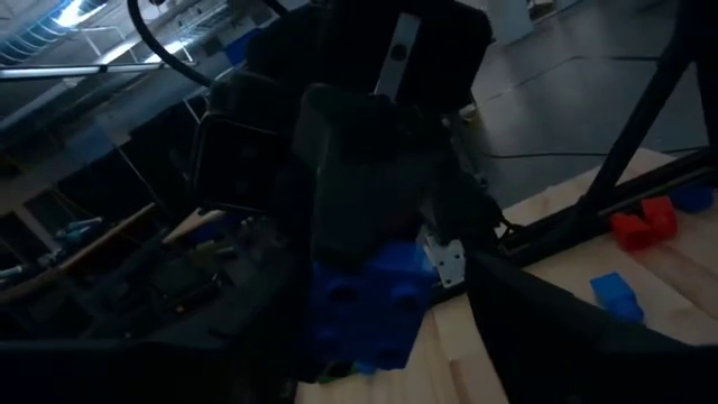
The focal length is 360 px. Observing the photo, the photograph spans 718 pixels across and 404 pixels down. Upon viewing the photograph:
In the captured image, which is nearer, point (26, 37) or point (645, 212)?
point (645, 212)

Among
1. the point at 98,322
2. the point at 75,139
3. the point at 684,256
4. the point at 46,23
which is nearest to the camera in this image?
the point at 684,256

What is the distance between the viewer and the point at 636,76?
9.844 ft

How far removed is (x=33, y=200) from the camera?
12.421 feet

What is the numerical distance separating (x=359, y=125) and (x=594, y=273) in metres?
0.490

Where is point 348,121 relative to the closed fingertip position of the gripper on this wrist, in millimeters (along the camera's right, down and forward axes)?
(-15, -50, 25)

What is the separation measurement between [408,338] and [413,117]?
8.2 cm

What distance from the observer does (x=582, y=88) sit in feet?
10.924

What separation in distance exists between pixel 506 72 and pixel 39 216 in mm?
5579

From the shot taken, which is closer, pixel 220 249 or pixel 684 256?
pixel 684 256

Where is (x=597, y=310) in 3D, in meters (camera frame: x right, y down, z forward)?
(0.045, 0.020, 0.069)

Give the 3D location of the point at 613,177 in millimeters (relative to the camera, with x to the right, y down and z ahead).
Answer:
(357, -39, 510)

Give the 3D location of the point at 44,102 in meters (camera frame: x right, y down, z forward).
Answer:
(-3.233, -1.045, 3.661)

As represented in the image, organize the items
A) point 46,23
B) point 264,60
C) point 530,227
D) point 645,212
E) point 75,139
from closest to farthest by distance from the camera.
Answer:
point 264,60
point 645,212
point 530,227
point 46,23
point 75,139

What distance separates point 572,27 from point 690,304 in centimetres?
569.1

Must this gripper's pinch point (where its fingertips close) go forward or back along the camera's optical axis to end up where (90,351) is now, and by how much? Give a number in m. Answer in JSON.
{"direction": "back", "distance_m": 0.075}

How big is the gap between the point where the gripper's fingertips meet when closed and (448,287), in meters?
0.505

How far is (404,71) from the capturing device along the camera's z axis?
0.498 ft

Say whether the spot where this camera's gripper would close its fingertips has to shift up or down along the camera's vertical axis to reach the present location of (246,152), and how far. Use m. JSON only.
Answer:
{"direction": "up", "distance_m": 0.045}

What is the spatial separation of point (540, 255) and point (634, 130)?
215mm

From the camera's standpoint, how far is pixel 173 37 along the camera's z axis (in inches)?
147.18

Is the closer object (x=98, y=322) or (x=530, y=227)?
(x=530, y=227)

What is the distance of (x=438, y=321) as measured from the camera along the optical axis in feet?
1.831

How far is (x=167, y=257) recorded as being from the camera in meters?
3.346

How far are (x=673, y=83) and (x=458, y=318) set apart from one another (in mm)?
425

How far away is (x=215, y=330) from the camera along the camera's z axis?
0.060 meters

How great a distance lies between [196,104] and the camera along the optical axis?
147.38 inches
